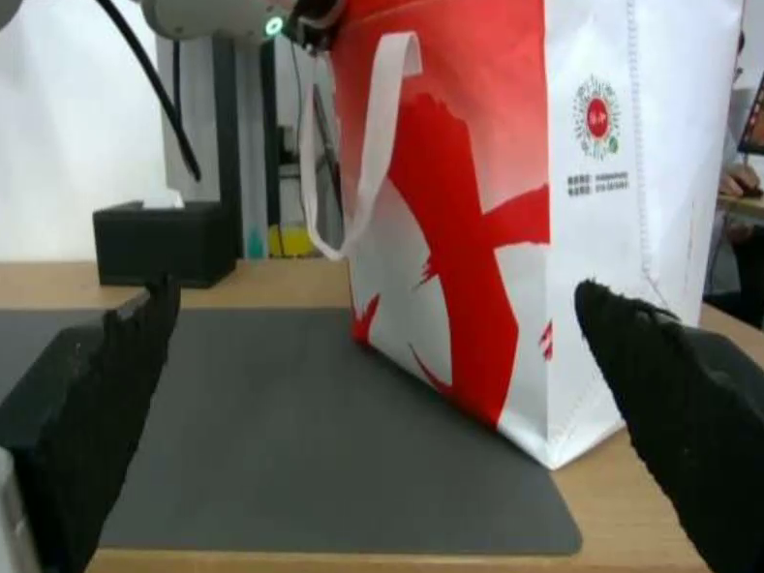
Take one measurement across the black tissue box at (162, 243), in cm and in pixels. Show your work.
Physical size ≈ 23.0 cm
Edges: (95, 243), (237, 245)
Apparent size = √((237 − 95)² + (245 − 243)²) = 142 px
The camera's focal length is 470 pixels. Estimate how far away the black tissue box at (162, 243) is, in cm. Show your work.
Distance from the camera = focal length × physical size / apparent size = 470 × 23.0 / 142 = 76.1 cm
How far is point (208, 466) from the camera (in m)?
0.377
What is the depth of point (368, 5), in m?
0.362
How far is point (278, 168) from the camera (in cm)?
114.2
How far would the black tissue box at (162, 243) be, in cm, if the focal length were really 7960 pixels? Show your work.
Distance from the camera = focal length × physical size / apparent size = 7960 × 23.0 / 142 = 1289.3 cm
